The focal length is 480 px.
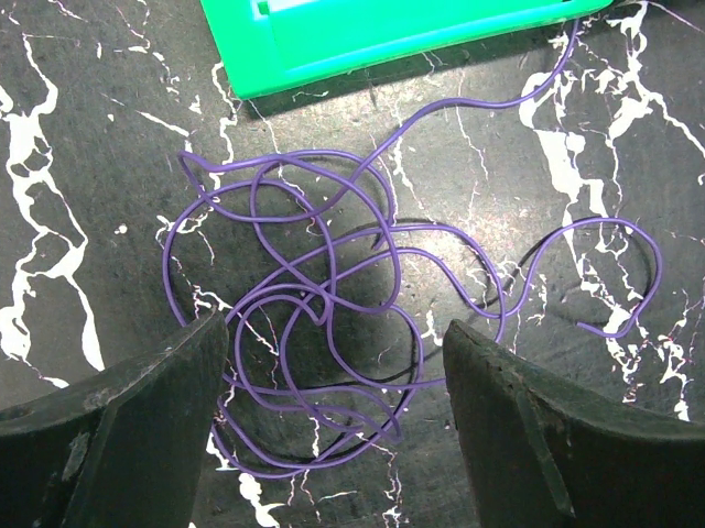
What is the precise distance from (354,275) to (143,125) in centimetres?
9.3

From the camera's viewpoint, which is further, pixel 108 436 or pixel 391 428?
pixel 391 428

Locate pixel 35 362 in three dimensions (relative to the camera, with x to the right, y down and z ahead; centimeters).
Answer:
(-12.0, 3.8, 17.6)

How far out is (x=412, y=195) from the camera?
183 mm

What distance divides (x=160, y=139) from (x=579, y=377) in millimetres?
196

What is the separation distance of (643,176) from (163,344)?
7.47 inches

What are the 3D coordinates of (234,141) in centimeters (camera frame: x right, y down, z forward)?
(-4.3, -4.4, 17.0)

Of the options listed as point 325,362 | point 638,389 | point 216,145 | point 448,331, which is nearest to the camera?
point 448,331

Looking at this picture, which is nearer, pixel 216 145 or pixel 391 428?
pixel 216 145

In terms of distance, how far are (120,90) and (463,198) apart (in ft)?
0.43

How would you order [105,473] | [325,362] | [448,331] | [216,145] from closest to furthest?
1. [105,473]
2. [448,331]
3. [216,145]
4. [325,362]

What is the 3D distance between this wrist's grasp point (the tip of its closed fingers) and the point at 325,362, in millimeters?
47

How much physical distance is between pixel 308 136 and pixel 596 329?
0.14 m

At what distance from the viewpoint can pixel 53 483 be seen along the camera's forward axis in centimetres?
6.0

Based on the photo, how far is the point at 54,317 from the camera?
0.17m

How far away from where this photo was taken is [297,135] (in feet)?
0.57

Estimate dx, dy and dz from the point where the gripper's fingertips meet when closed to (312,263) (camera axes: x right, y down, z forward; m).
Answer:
(-0.009, -0.019, 0.033)

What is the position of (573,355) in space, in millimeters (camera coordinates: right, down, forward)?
(94, 39, 205)

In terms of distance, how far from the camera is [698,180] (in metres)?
0.20

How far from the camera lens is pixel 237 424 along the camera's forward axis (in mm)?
191

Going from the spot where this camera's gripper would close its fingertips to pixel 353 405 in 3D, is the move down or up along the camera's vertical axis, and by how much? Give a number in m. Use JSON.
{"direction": "down", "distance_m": 0.039}

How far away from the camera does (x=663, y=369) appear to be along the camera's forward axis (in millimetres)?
213

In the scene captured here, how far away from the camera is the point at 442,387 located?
0.656 ft

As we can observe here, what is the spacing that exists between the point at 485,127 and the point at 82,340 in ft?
0.57

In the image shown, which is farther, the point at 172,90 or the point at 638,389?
the point at 638,389

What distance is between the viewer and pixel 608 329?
205mm

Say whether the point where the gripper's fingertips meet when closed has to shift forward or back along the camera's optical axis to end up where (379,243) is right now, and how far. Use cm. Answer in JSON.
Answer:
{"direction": "forward", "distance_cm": 3.4}
